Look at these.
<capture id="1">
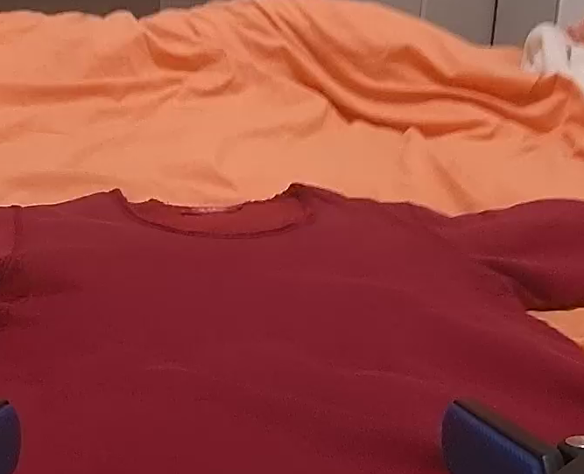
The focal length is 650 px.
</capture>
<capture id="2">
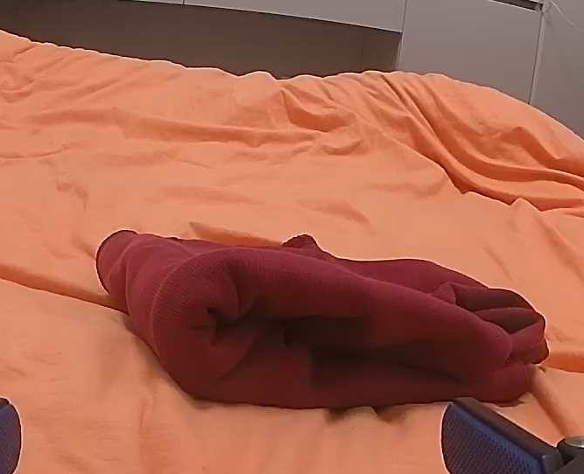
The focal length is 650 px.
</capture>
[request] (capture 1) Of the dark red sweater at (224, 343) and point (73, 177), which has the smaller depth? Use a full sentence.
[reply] Out of the dark red sweater at (224, 343) and point (73, 177), closest to the camera is the dark red sweater at (224, 343).
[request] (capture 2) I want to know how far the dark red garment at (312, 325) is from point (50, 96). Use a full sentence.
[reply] The straight-line distance between the dark red garment at (312, 325) and point (50, 96) is 100.8 centimeters.
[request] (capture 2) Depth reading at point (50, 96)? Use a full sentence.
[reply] Relative to the camera, point (50, 96) sits at a depth of 113.2 centimeters.
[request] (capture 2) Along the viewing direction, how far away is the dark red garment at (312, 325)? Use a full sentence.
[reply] The distance between the lens and the dark red garment at (312, 325) is 28.1 centimeters.
